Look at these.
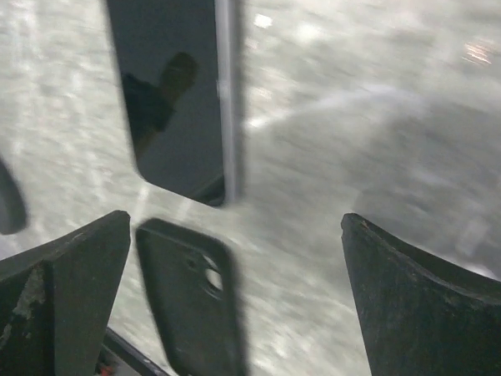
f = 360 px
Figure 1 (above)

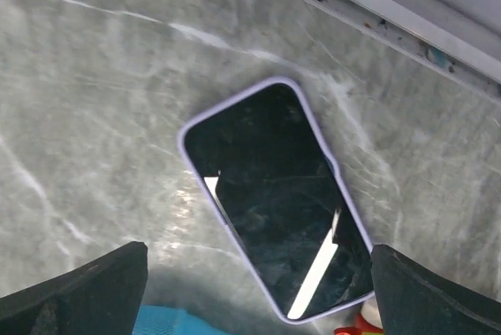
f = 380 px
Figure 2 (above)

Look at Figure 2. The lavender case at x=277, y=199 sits 0.08 metres from the gripper's fingertips.
